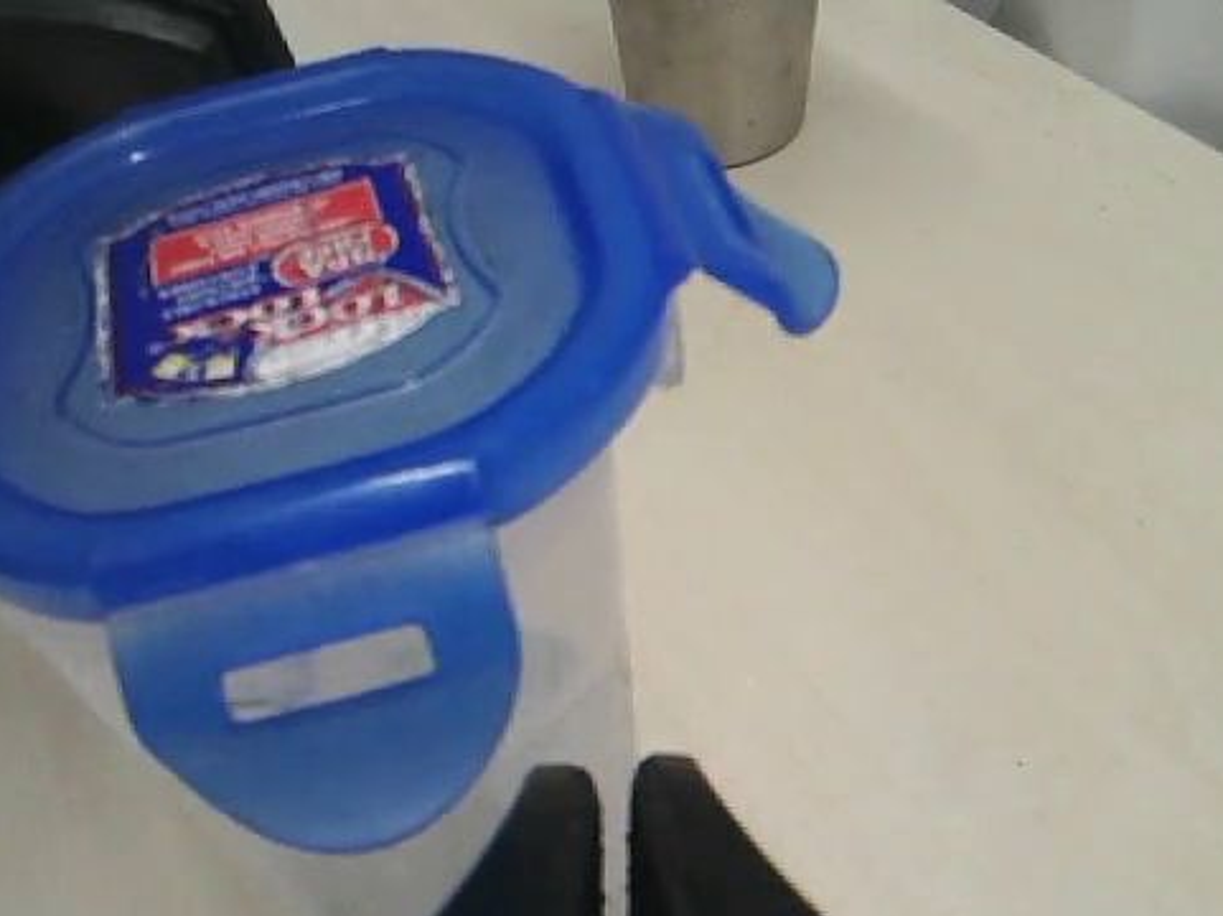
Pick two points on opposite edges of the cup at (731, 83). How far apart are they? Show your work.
Physical span ≈ 6.5 cm
Edge pixels: (624, 83), (809, 83)
Span in the image = 809 − 624 = 185 px
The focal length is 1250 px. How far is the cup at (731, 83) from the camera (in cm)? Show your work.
Depth = focal length × physical span / span in the image = 1250 × 6.5 / 185 = 43.9 cm
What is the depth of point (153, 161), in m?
0.154
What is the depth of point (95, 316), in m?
0.137
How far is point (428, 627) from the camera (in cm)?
11.8
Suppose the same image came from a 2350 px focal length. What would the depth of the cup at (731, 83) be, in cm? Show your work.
Depth = focal length × physical span / span in the image = 2350 × 6.5 / 185 = 82.6 cm
